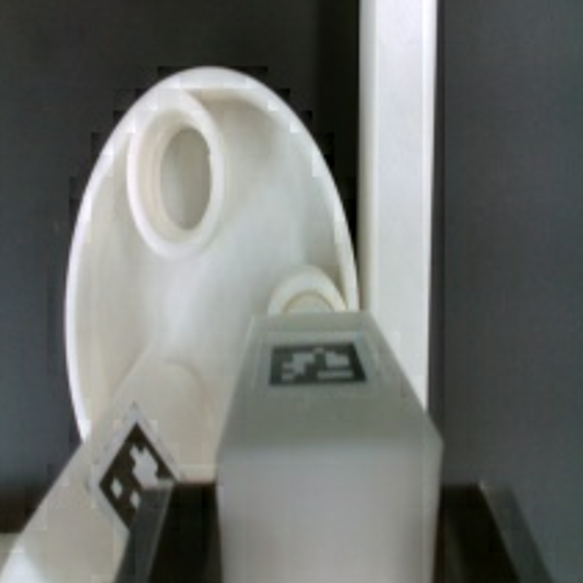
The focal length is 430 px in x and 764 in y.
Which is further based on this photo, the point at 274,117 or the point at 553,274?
the point at 553,274

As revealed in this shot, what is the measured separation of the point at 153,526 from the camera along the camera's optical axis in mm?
77

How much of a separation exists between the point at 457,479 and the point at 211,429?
0.104m

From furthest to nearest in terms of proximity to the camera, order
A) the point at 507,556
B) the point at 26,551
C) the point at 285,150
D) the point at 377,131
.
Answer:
the point at 285,150
the point at 377,131
the point at 26,551
the point at 507,556

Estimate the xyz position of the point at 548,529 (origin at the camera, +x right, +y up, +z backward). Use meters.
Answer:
(0.110, -0.057, -0.188)

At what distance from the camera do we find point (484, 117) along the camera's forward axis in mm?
174

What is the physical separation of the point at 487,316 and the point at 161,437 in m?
0.130

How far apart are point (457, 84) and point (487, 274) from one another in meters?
0.045

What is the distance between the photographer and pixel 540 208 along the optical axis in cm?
17.7

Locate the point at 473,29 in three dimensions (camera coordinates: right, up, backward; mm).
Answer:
(72, 58, -171)

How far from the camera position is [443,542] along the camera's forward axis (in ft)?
0.259

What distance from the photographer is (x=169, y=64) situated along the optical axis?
170 mm

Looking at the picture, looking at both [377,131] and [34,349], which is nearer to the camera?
[377,131]

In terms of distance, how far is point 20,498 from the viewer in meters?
0.182

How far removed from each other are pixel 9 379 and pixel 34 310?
19 mm

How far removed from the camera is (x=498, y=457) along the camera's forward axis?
0.185 metres

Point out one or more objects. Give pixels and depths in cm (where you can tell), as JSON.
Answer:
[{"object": "held leg", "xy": [327, 462], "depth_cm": 7.5}, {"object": "seat", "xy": [203, 255]}]

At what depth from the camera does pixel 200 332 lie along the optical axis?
0.171m
